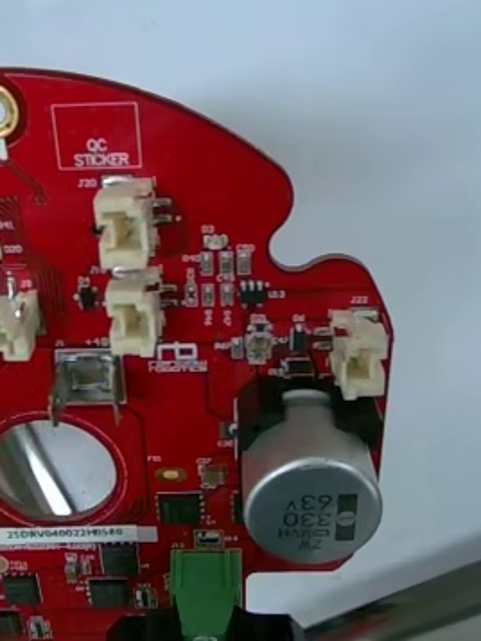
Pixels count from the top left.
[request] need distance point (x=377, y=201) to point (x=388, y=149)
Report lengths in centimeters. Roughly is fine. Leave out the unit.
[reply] 1
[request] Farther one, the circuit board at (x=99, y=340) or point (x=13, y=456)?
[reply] point (x=13, y=456)
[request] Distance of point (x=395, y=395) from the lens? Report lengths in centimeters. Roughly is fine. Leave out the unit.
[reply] 17
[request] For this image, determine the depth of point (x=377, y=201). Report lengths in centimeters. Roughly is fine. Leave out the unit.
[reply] 15
